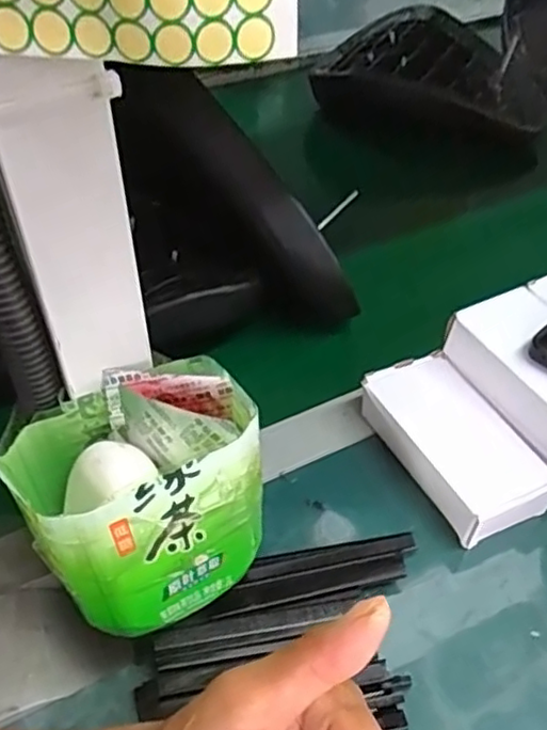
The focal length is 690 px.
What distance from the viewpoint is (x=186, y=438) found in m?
0.297

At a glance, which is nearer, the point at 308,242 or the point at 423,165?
the point at 308,242

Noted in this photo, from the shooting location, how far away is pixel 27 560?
0.382 m

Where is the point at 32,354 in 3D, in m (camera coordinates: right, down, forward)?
(-0.105, -0.002, 0.305)

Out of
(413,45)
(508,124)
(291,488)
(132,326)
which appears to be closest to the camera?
(132,326)

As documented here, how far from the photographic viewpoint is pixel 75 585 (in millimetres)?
286

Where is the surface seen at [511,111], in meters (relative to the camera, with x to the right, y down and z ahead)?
(0.253, -0.260, 0.793)

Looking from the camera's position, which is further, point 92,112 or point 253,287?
point 253,287

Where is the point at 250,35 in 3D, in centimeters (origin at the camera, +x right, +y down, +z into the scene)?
(-0.7, -8.9, 21.0)

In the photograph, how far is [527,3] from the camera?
0.943 meters

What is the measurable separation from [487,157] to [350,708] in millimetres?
713

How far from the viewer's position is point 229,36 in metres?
0.209

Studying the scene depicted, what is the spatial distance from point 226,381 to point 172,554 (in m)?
0.080

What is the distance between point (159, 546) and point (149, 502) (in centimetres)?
2.7

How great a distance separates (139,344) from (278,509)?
0.501 ft

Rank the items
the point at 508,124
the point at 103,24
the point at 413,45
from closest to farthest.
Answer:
the point at 103,24
the point at 508,124
the point at 413,45

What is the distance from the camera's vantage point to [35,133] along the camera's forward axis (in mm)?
240

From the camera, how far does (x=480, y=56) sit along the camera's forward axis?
0.841 metres

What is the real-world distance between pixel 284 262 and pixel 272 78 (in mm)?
555

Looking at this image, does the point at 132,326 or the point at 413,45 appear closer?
the point at 132,326

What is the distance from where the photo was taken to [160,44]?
0.207 m

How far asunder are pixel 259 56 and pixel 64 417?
6.95 inches

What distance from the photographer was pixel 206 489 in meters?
0.287
